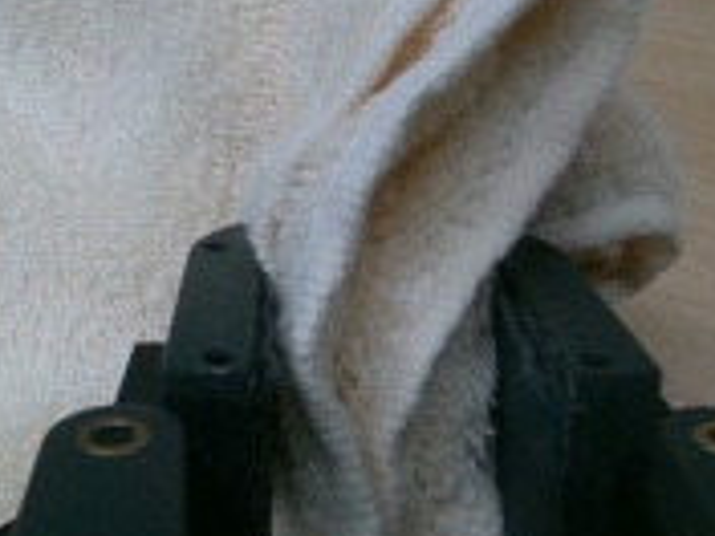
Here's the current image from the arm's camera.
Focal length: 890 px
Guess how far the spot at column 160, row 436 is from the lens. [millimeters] 69
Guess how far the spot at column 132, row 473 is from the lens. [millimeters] 64
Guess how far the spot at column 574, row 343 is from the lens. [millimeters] 76
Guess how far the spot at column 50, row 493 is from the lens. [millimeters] 62
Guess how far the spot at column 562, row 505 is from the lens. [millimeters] 76
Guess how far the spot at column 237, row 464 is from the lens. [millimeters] 74
